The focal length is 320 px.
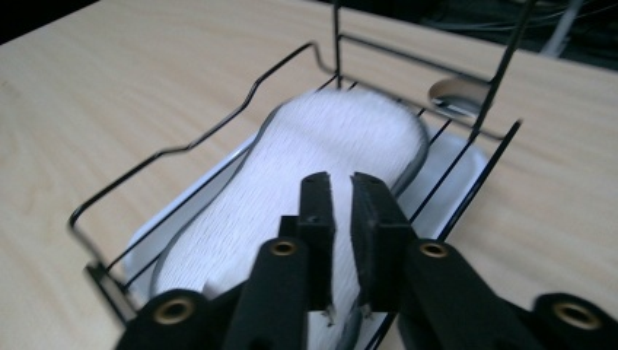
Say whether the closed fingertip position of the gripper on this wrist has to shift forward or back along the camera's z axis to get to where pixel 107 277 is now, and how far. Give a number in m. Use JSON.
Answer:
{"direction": "forward", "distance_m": 0.042}

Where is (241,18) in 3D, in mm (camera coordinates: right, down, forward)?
(-82, -190, 383)

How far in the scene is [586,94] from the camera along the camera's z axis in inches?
9.25

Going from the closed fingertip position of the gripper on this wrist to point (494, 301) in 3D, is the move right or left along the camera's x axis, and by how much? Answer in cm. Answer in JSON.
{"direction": "right", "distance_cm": 2.3}

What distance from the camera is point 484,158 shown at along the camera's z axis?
183mm

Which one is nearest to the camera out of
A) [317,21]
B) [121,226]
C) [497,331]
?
[497,331]

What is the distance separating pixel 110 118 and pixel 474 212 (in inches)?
12.26

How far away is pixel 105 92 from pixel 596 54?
1782 mm

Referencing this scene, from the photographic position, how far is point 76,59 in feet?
1.236

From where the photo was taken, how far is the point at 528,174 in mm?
200

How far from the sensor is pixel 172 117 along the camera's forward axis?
281mm

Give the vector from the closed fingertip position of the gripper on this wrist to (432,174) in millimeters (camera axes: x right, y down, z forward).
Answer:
(66, -7, 79)

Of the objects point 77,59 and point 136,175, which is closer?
point 136,175

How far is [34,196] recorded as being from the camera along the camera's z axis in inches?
9.63

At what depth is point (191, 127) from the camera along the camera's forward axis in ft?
0.885

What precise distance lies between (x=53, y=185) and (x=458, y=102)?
330 mm

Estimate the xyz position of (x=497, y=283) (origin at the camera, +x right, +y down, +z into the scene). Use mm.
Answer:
(97, 56, 162)

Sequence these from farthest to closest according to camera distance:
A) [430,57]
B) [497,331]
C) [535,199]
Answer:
[430,57], [535,199], [497,331]

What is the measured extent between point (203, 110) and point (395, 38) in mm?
198

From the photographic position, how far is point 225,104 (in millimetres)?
283

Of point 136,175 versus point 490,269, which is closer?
point 490,269

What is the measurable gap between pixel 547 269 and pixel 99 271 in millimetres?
225

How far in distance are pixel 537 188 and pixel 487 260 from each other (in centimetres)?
6.2

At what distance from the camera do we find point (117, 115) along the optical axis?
0.295 m

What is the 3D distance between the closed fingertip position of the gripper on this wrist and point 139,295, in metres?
0.120

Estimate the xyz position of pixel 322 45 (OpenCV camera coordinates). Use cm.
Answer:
(1.5, -13.1, 32.1)

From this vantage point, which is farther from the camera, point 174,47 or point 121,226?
point 174,47
